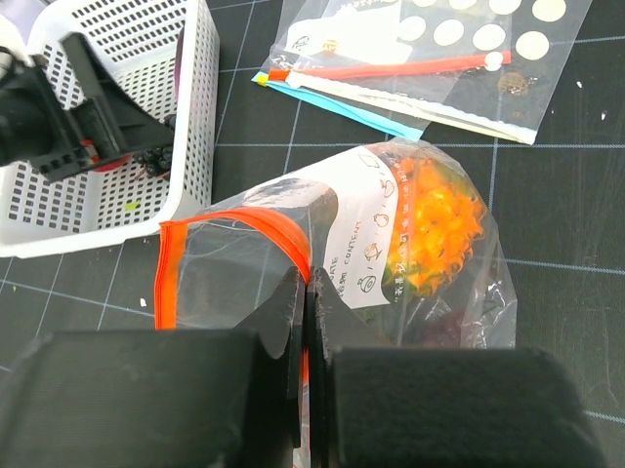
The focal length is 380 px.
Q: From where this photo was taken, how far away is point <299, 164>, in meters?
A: Approximately 0.424 m.
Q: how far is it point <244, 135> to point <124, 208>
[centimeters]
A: 18.5 cm
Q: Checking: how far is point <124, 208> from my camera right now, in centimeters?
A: Its depth is about 49.2 cm.
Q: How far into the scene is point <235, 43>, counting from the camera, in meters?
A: It's roughly 0.511 m from the lens.
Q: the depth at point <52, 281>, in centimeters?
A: About 51.3 cm from the camera.
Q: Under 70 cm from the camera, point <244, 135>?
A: yes
